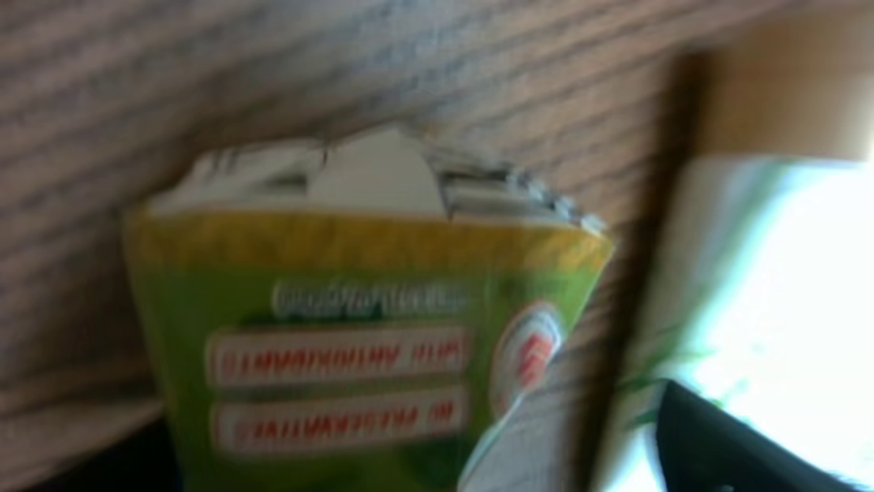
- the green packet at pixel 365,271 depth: 5.2cm.
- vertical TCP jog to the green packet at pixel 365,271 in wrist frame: 4.7cm up.
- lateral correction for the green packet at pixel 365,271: 0.7cm to the left.
